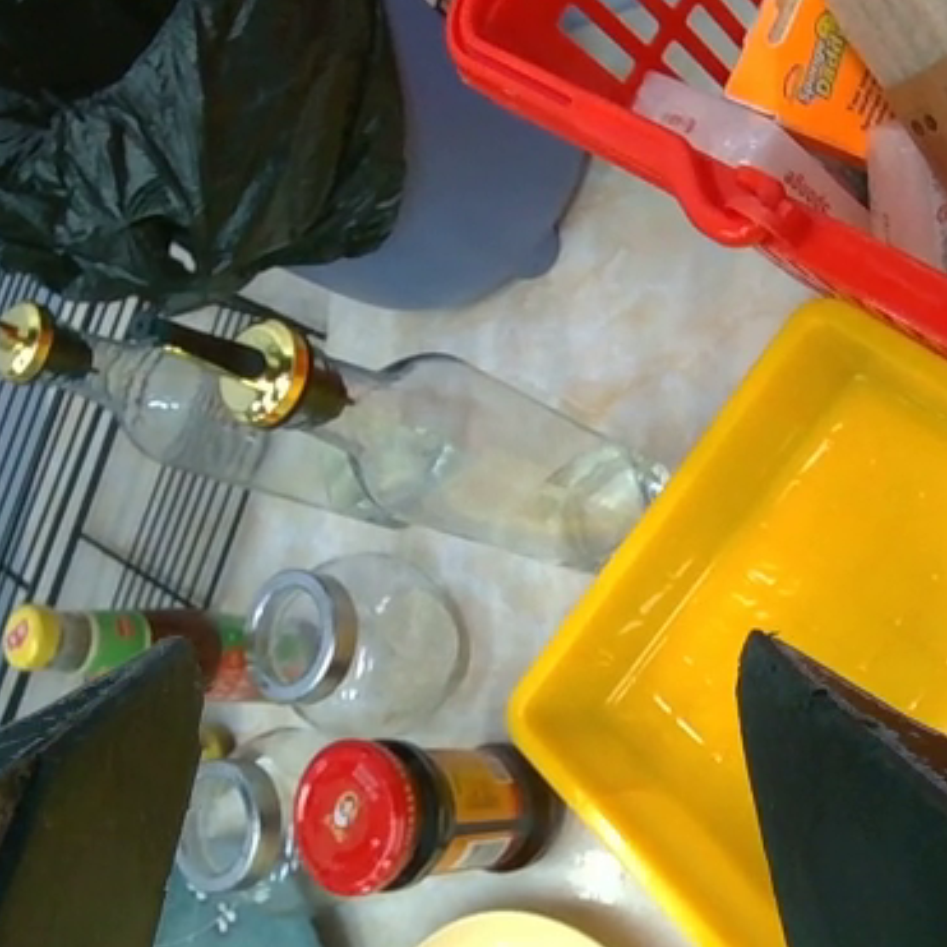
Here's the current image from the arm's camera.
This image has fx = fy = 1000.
**Question:** Tell me, which is farther from the gripper's fingertips: the bottle @ x=460, y=455 or the red-lidded jar @ x=391, y=812?
**Answer:** The red-lidded jar

**Question:** In the image, should the yellow tray @ x=874, y=511 move up or down to reach the red-lidded jar @ x=391, y=812?
**Answer:** Down

**Question:** Please say whether the bottle @ x=460, y=455 appears left or right of the yellow tray @ x=874, y=511 in the photo.
**Answer:** Left

